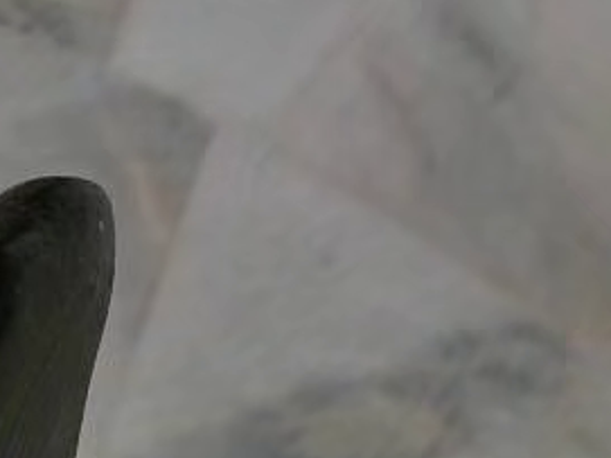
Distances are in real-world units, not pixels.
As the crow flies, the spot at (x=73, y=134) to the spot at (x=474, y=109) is 37 centimetres.
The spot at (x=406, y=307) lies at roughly 75 centimetres from the camera.
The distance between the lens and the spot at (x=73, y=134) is 85 centimetres.
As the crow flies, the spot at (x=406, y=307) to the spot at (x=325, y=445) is 12 centimetres.
